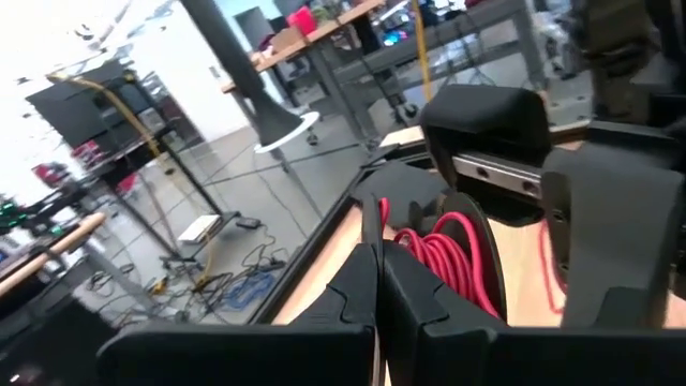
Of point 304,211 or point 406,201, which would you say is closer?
point 406,201

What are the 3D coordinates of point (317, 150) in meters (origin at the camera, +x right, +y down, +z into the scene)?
(-0.281, -0.460, 3.498)

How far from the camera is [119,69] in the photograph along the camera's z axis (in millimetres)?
2212

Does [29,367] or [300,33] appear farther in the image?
[300,33]

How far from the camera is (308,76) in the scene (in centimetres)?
344.1

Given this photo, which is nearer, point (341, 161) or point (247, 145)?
point (341, 161)

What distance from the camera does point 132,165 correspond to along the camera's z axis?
2.392 meters

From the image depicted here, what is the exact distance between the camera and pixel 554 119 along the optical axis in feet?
1.431

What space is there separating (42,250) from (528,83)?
2.768m

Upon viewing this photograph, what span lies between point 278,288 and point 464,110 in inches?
14.68

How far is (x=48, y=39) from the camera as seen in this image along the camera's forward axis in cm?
439.6

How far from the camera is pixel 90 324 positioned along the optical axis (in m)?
1.890

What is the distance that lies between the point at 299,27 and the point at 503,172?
8.126 ft

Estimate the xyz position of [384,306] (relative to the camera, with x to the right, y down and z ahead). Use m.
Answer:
(0.009, 0.026, 0.083)

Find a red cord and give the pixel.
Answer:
(445, 246)

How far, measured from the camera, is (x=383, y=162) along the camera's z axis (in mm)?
600

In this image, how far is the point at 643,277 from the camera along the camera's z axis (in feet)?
0.248

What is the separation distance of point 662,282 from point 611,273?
0.43 inches
